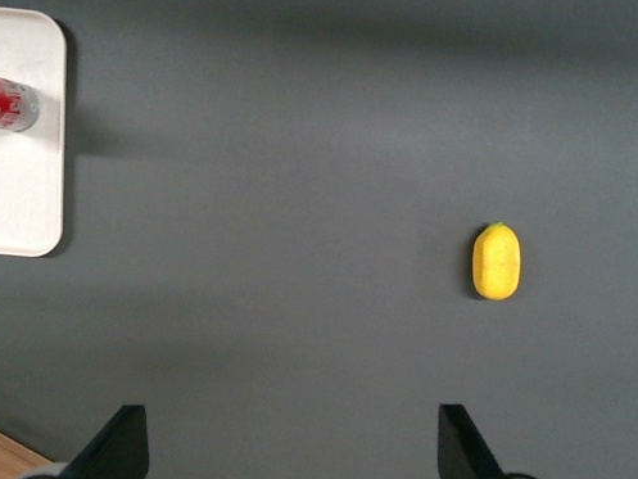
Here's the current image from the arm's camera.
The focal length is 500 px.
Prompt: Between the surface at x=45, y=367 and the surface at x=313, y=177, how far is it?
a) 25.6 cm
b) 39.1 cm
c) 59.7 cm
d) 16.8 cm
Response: b) 39.1 cm

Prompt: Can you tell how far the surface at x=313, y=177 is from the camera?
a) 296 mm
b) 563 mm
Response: b) 563 mm

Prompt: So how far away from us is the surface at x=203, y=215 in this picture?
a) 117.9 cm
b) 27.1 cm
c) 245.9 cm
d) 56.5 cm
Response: d) 56.5 cm

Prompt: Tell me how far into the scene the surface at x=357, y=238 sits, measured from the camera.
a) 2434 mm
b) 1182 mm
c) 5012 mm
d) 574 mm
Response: d) 574 mm

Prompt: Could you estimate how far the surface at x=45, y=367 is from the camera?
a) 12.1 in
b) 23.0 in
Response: b) 23.0 in

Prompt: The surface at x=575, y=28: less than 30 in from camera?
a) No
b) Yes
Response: b) Yes

